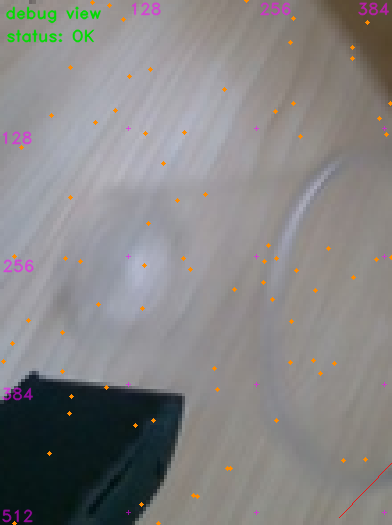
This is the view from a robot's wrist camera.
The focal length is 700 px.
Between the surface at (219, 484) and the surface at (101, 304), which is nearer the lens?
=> the surface at (101, 304)
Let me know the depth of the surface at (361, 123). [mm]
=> 292 mm
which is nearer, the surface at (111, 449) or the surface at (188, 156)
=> the surface at (111, 449)
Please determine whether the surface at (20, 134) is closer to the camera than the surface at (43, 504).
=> no
